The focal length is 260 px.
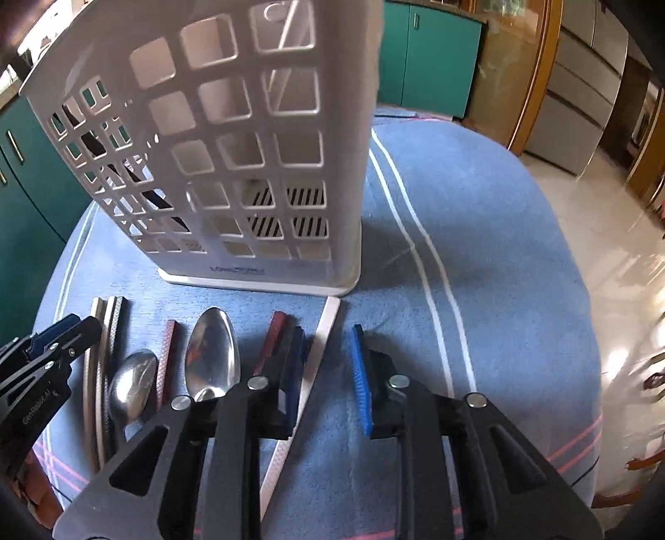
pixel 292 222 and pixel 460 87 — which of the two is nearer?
pixel 292 222

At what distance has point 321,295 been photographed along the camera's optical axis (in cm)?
14.0

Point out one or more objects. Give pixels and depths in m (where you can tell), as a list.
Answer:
- white handle (319, 344): 0.127 m
- glossy floor (615, 249)
- large spoon (211, 352): 0.111 m

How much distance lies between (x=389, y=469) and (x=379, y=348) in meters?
0.064

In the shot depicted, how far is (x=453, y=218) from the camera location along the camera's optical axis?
0.169 m

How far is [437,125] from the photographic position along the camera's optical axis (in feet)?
0.752

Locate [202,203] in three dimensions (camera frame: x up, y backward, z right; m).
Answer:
(0.025, -0.086, -0.048)

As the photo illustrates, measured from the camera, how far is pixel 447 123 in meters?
0.231

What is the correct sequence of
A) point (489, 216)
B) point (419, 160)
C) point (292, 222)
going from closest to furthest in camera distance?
point (292, 222) < point (489, 216) < point (419, 160)

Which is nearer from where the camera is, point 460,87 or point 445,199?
point 445,199

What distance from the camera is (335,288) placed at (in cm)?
13.9

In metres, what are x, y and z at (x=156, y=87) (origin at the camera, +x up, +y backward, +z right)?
(0.048, -0.042, -0.046)

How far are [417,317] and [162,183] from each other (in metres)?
0.136

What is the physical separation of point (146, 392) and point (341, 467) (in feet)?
0.364

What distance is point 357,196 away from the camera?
84 millimetres

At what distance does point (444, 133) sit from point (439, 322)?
20.5 cm

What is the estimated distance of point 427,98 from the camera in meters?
1.241

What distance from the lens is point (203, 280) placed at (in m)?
0.145
